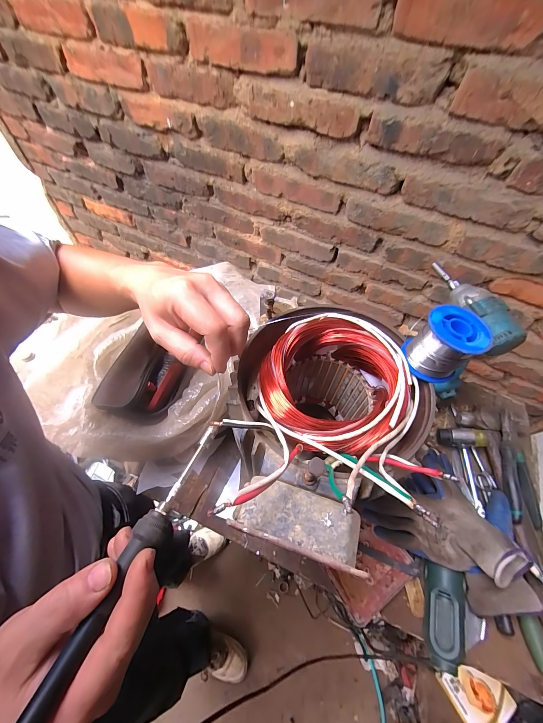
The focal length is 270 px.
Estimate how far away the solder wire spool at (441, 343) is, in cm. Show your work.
Opposite edges: (409, 369), (481, 320)
Real size across the line of sight ≈ 9.8 cm
Apparent size = √((481 − 409)² + (369 − 320)²) = 87 px
Depth = focal length × real size ÷ apparent size = 270 × 9.8 ÷ 87 = 30.4 cm
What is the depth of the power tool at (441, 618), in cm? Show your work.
Opposite edges: (445, 567), (443, 672)
Real size across the line of sight ≈ 14.5 cm
Apparent size = √((445 − 443)² + (672 − 567)²) = 105 px
Depth = focal length × real size ÷ apparent size = 270 × 14.5 ÷ 105 = 37.3 cm
